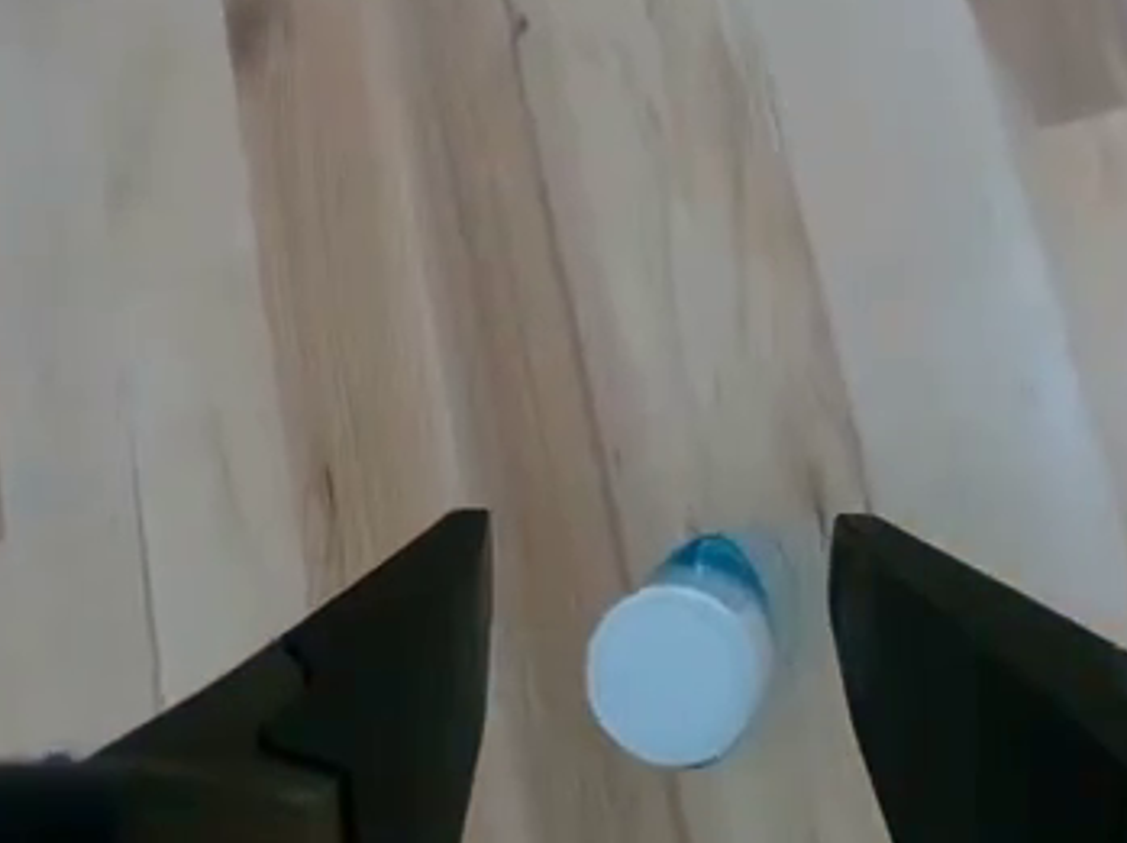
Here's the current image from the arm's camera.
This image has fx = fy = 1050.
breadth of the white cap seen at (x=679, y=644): 23 mm.
